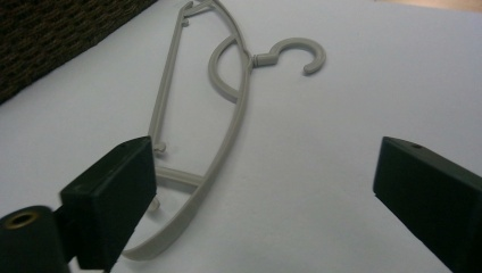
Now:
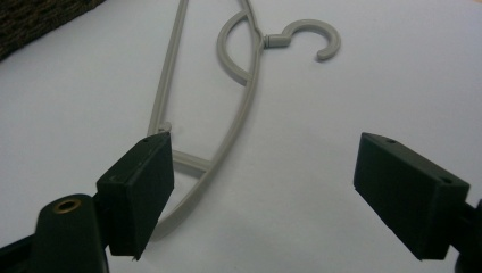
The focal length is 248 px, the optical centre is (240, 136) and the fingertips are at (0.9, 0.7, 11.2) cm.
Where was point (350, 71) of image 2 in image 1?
[337, 82]
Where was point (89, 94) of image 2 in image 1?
[88, 123]
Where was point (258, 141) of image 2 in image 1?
[250, 155]
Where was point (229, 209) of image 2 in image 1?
[225, 224]
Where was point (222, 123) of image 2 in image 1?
[214, 140]
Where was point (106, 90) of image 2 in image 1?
[105, 117]
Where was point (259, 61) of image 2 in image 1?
[249, 79]
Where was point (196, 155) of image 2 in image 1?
[190, 172]
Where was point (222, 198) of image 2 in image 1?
[216, 212]
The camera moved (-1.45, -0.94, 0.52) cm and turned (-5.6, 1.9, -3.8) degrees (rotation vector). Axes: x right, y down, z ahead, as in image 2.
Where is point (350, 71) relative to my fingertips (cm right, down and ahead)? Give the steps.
Match in image 1: (337, 82)
Lens distortion: small
Without the rotation = (337, 82) rotated by (5.6, -1.9, 3.8) degrees = (334, 63)
Parallax in x = 334 − 350 = -16 px
Pixels from centre = 334 − 240 = 94 px
Depth = (focal length × move right − pixels from centre × move ahead) ÷ parallax = (248 × (-1.45) − 94 × 0.52) ÷ (-16) = (-359.6 − 48.88) ÷ (-16) = -408.48 ÷ (-16) = 25.5 cm
Right of the camera = (x − centre x) × depth ÷ focal length = (350 − 240) × 25.5 ÷ 248 = 11.3 cm
Down from the camera = (y − centre y) × depth ÷ focal length = (71 − 136) × 25.5 ÷ 248 = -6.7 cm
From the fingertips = (right, down, depth) − fingertips = (11.3, -6.7, 25.5) − (0.9, 0.7, 11.2) = (10.4, -7.4, 14.3) cm
Is that point where the fingertips would close? no
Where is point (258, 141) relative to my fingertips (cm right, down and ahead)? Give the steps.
Match in image 1: (250, 155)
Lens distortion: small
Without the rotation = (250, 155) rotated by (5.6, -1.9, 3.8) degrees = (241, 131)
Parallax in x = 241 − 258 = -17 px
Pixels from centre = 241 − 240 = 1 px
Depth = (focal length × move right − pixels from centre × move ahead) ÷ parallax = (248 × (-1.45) − 1 × 0.52) ÷ (-17) = (-359.6 − 0.52) ÷ (-17) = -360.12 ÷ (-17) = 21.2 cm
Right of the camera = (x − centre x) × depth ÷ focal length = (258 − 240) × 21.2 ÷ 248 = 1.5 cm
Down from the camera = (y − centre y) × depth ÷ focal length = (141 − 136) × 21.2 ÷ 248 = 0.4 cm
From the fingertips = (right, down, depth) − fingertips = (1.5, 0.4, 21.2) − (0.9, 0.7, 11.2) = (0.6, -0.3, 10.0) cm
Is that point where the fingertips would close? no
